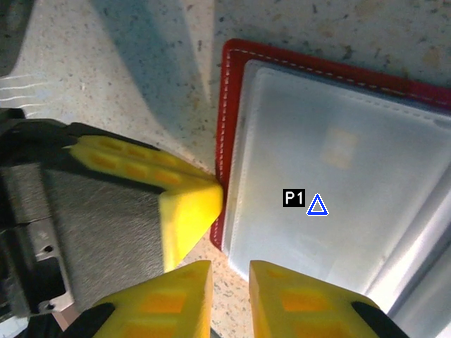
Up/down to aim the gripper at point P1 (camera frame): up
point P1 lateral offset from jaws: 1 inch right
